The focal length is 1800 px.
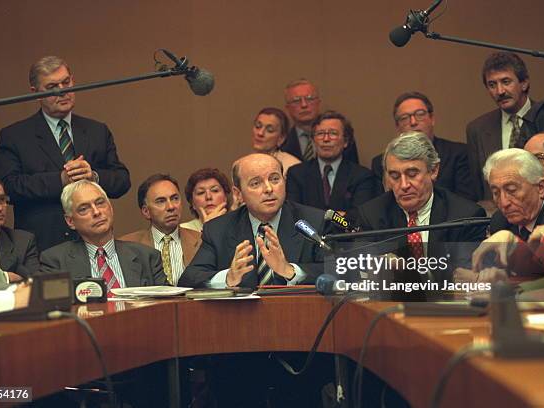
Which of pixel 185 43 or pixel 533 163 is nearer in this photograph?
pixel 533 163

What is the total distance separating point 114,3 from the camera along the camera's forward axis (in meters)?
12.5

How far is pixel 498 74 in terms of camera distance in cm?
902

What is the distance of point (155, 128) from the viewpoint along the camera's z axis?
12.7m

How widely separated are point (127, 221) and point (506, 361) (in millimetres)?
9221

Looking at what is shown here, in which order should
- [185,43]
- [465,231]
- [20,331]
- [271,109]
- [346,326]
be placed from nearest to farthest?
[20,331], [346,326], [465,231], [271,109], [185,43]

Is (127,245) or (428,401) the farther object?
(127,245)

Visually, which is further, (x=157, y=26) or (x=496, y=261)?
(x=157, y=26)

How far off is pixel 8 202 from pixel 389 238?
10.5 feet

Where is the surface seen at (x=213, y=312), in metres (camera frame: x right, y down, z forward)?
(-0.21, 0.39, 6.39)

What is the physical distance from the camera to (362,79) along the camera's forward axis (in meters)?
12.3

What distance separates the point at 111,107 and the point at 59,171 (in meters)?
3.83

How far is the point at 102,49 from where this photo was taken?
12451 millimetres

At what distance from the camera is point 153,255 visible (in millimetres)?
7842

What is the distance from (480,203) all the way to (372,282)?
3.41 meters

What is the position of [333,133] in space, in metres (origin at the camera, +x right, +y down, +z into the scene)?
(0.33, -0.38, 9.77)

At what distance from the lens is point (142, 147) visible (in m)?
12.7

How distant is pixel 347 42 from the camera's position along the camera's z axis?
1232cm

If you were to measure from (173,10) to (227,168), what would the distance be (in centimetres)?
115

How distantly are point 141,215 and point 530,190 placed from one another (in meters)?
6.23

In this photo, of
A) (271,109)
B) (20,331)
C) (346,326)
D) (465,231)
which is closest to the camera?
(20,331)

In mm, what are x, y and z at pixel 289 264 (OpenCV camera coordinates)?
(70, 241, 7168)

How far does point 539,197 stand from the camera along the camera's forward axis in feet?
21.7
